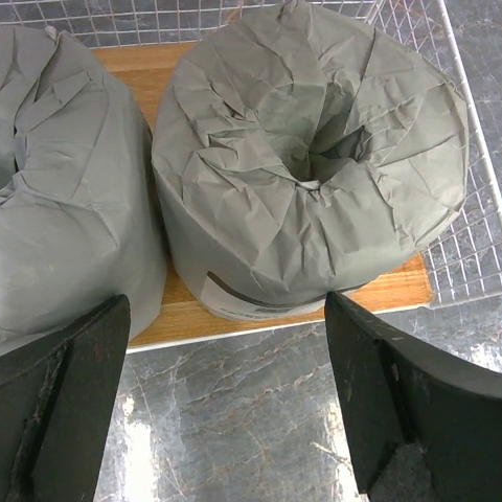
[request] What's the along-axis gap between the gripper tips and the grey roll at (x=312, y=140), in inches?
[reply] 2.0 inches along the approach axis.
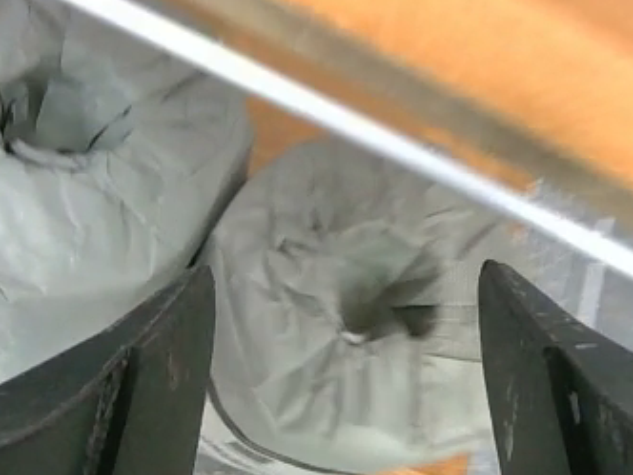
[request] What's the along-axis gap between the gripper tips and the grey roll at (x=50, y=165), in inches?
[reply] 2.1 inches along the approach axis.
